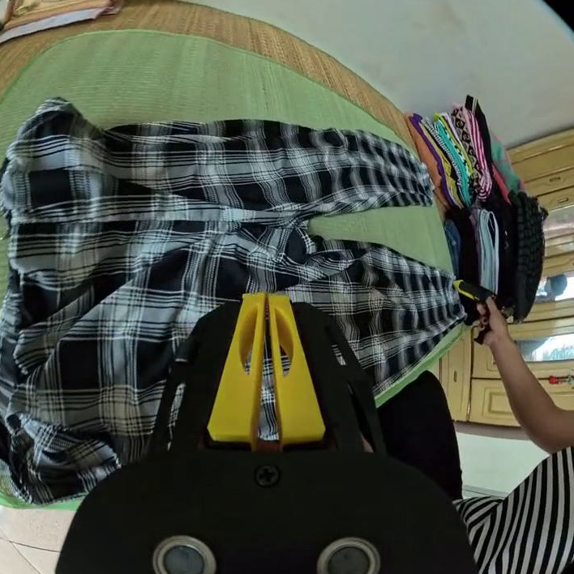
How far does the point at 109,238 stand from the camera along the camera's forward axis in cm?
16.7

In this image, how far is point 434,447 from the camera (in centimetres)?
32.8

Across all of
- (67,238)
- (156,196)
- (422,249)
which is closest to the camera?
(67,238)

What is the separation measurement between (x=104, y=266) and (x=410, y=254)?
0.566 meters

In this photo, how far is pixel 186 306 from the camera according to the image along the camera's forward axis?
192 millimetres

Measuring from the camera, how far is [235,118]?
27.8 cm

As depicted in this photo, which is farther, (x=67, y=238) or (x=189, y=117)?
(x=189, y=117)

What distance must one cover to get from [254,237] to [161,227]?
0.102 meters

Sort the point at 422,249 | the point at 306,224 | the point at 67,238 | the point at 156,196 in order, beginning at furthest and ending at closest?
the point at 422,249 → the point at 306,224 → the point at 156,196 → the point at 67,238

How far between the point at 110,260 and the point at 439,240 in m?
0.828

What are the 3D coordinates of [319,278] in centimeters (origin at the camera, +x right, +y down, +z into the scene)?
(4.5, -1.2, 30.8)

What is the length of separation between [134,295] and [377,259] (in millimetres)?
379

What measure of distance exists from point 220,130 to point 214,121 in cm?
2.3

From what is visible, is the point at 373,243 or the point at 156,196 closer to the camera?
the point at 156,196

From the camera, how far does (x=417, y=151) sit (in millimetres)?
734

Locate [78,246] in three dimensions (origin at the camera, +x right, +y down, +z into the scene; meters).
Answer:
(-0.186, -0.040, 0.150)

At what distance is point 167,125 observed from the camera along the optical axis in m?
0.212

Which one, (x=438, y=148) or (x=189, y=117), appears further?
(x=438, y=148)

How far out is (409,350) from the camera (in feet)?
1.332

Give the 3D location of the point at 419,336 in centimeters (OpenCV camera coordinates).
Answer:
(28.8, 10.0, 44.2)

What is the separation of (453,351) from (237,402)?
191.0 cm

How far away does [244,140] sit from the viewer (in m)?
0.274

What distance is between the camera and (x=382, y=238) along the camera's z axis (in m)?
0.430
